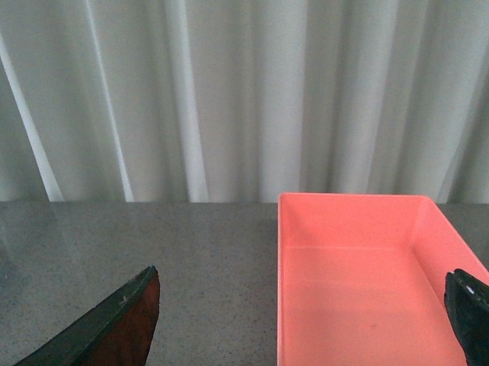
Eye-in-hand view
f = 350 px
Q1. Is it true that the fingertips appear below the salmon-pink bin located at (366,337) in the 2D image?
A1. no

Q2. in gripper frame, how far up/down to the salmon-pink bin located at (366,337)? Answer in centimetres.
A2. down by 30.1 centimetres

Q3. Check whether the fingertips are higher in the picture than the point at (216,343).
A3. yes

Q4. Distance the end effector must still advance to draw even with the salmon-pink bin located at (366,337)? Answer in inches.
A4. 8.6 inches

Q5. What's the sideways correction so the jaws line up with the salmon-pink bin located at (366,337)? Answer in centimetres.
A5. right by 11.8 centimetres

